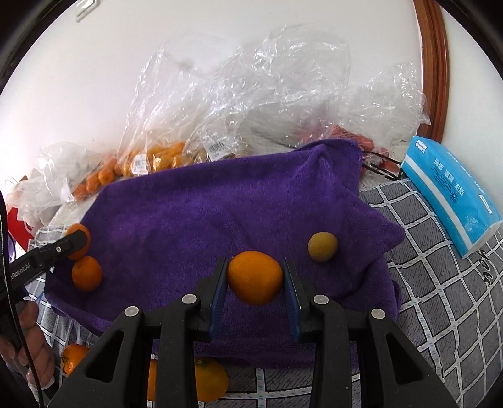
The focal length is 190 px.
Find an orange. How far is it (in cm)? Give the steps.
Pixel: (254, 275)
Opposite edges: (238, 298), (270, 256)
Size in the image = sqrt((270 - 238)^2 + (298 - 256)^2) = 53 px
Real size ≈ 2.9 cm
Distance from the camera = focal length * real size / size in the image = 190 * 2.9 / 53 = 10.4 cm
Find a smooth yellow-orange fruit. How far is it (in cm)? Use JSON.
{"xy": [323, 244], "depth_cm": 14.2}
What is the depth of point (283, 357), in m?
0.08
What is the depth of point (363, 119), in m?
0.27
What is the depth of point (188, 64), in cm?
21.8
